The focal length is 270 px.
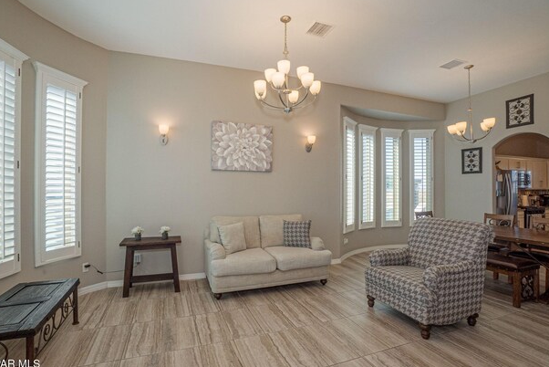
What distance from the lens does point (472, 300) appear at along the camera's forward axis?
2.66 metres

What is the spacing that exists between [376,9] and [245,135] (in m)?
2.37

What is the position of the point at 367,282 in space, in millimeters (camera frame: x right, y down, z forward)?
(1095, 1176, 3176)

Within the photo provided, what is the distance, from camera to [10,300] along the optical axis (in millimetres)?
2136

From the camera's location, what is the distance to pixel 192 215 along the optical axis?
4.06 metres

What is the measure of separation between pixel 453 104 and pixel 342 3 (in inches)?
187

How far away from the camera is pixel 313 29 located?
10.9 feet

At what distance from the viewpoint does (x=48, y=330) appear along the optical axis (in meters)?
2.46

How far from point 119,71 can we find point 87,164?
1412mm

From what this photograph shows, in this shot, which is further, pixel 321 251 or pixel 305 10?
pixel 321 251

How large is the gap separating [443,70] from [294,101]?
10.3 feet

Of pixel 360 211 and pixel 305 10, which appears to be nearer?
pixel 305 10

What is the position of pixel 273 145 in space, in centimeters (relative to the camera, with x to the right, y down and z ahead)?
(-3, -64, 454)

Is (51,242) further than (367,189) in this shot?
No

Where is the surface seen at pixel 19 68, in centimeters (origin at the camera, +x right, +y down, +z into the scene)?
(-265, -120, 272)

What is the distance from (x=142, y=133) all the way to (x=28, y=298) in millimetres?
2402

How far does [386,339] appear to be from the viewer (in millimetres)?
2485

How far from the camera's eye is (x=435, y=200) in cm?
631

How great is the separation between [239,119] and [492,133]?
5122 mm

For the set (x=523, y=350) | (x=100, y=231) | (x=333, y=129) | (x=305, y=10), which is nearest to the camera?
(x=523, y=350)

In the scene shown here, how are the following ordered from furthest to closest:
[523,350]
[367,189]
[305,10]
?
[367,189] → [305,10] → [523,350]

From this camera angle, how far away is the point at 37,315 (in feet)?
6.18

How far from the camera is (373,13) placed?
9.89 feet
